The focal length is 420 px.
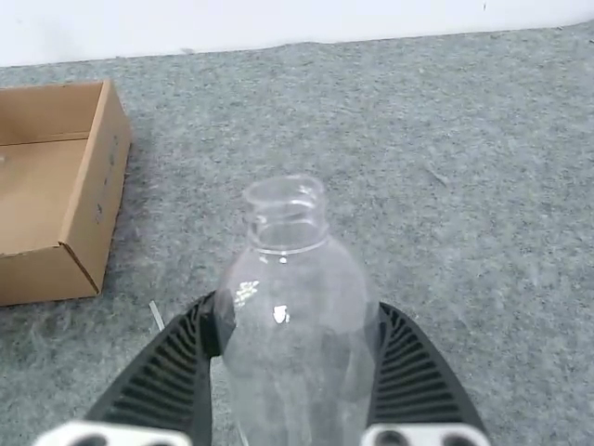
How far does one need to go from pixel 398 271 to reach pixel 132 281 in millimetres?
172

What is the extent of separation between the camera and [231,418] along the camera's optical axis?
214mm

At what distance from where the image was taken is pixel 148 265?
0.276 metres

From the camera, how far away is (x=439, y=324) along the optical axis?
250mm

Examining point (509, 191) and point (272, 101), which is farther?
point (272, 101)

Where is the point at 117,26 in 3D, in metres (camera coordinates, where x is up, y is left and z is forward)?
(0.203, 0.193, 0.432)

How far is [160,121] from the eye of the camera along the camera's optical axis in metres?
0.381

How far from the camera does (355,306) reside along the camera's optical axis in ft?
0.375

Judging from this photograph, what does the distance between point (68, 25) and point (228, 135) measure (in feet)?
0.711

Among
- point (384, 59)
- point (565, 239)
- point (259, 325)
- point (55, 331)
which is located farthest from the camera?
point (384, 59)

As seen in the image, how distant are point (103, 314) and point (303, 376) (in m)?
0.183

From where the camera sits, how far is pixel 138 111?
391 mm

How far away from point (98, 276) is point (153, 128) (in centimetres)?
16.5

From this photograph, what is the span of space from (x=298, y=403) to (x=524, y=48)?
50.9 cm

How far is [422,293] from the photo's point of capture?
264 millimetres

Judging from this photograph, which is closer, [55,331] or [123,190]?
[55,331]

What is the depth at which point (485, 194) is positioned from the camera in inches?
12.73

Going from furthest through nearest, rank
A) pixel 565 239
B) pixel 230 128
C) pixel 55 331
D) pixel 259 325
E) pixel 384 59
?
pixel 384 59 > pixel 230 128 > pixel 565 239 > pixel 55 331 > pixel 259 325

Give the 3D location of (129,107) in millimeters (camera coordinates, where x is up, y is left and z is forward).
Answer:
(110, 166, 396)

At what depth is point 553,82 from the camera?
0.433 meters

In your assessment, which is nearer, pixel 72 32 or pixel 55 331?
pixel 55 331

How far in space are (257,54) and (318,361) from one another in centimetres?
42.2

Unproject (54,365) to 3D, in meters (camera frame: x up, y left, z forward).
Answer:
(-0.078, 0.138, 0.231)
